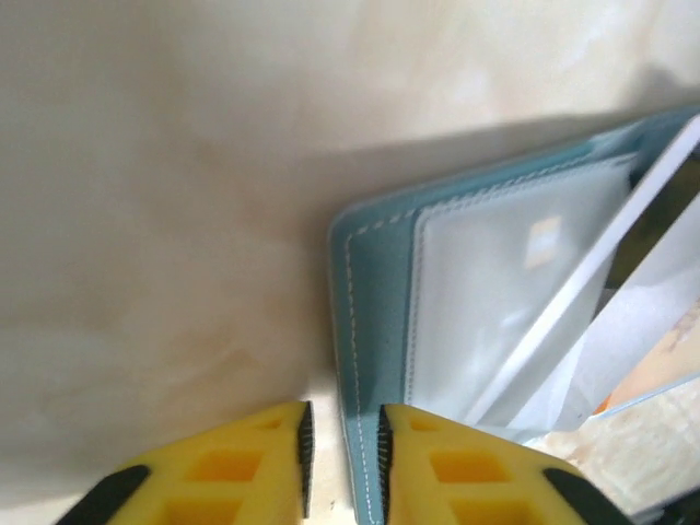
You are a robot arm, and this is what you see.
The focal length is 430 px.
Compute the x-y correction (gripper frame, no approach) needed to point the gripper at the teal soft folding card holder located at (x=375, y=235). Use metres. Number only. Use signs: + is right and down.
+0.005, -0.042
